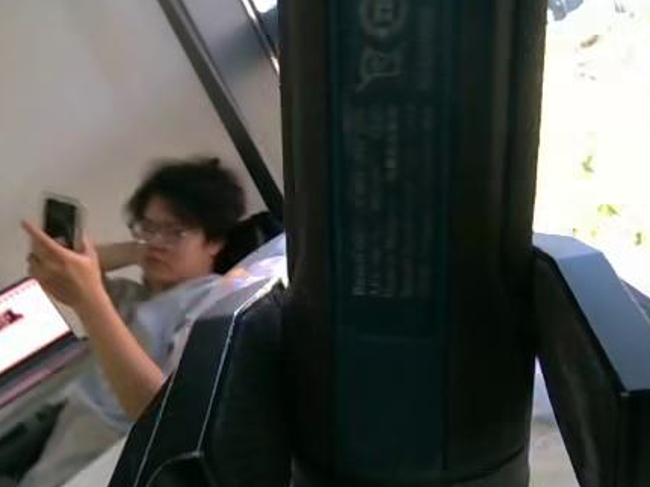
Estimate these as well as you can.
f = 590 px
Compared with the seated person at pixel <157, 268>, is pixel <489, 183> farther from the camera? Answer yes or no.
no
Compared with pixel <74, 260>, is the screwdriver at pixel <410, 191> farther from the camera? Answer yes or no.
no
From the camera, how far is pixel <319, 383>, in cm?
around 8.1cm
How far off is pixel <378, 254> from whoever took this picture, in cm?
around 7.2cm
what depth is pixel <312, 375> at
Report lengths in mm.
around 81mm
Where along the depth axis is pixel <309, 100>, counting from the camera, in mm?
around 72mm
